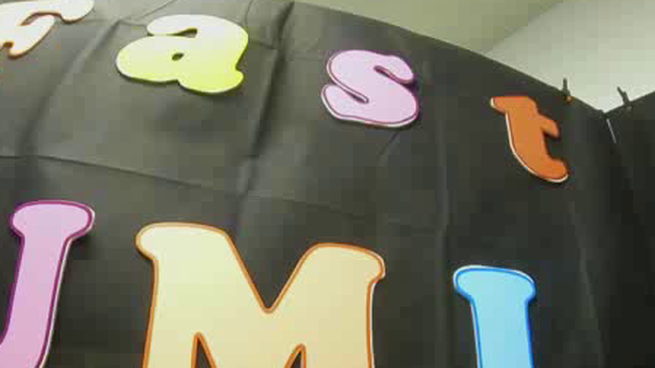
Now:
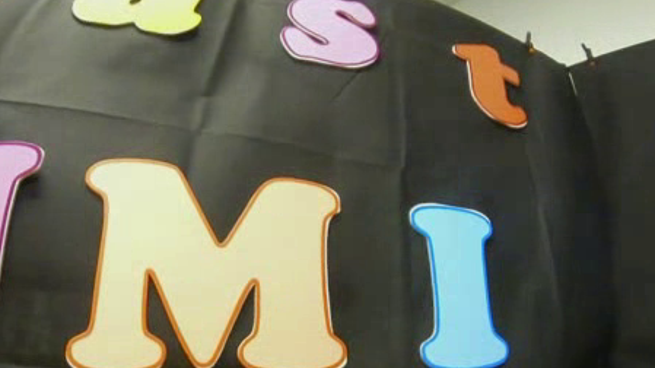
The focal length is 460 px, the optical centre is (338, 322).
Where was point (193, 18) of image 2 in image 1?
[235, 76]
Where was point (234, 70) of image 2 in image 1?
[277, 131]
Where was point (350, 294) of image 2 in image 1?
[396, 359]
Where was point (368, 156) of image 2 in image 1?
[411, 219]
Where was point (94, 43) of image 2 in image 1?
[139, 99]
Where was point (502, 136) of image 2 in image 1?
[544, 191]
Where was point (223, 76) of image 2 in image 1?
[267, 138]
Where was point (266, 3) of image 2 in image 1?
[306, 59]
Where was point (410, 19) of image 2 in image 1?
[447, 72]
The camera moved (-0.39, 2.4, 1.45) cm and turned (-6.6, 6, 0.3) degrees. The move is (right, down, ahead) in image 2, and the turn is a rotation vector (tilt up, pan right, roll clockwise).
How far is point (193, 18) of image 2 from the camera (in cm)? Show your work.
Same point in image 1: (235, 76)
Lens distortion: too large to triangulate
Depth: about 55.7 cm
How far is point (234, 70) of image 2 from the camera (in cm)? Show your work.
Same point in image 1: (277, 131)
Lens distortion: too large to triangulate
Depth: about 58.2 cm
